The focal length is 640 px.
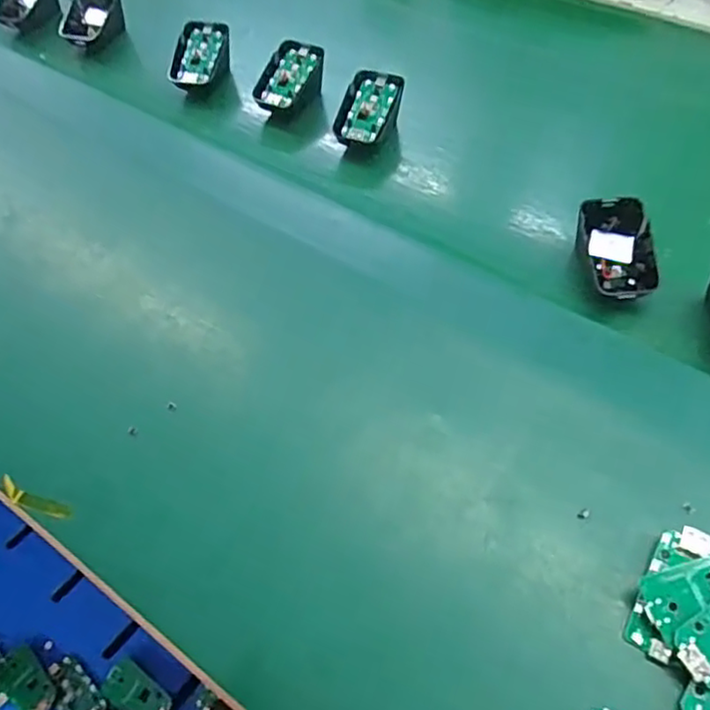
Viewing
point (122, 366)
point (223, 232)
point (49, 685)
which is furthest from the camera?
point (49, 685)

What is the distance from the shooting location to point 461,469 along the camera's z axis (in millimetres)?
361

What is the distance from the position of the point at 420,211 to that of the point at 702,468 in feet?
0.867

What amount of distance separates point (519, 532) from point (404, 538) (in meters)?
0.061

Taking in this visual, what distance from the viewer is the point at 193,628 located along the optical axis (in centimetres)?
32.4

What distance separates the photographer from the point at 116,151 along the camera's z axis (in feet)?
1.791

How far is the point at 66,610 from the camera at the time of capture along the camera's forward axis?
21.74 inches

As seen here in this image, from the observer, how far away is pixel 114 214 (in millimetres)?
492

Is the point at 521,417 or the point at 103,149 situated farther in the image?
the point at 103,149

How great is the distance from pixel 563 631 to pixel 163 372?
27.2 centimetres

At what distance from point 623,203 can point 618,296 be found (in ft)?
0.213

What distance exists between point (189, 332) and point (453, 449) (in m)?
0.188

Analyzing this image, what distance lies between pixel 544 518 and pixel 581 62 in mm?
583

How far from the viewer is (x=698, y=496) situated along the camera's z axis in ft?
1.114

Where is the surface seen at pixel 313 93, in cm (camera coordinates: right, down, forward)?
(-3.8, -23.7, 58.0)

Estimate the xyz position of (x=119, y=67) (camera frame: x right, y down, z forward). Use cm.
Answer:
(-24.0, -29.2, 65.0)

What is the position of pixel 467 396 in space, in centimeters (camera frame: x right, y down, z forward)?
(6.8, 2.5, 38.5)

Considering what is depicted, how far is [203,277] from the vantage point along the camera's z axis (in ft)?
1.468

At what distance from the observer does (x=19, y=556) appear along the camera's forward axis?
22.84 inches

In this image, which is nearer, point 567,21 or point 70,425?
point 70,425

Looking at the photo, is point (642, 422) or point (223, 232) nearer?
point (642, 422)

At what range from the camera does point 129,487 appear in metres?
0.361

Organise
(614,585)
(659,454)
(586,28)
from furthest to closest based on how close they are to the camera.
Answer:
(586,28)
(659,454)
(614,585)
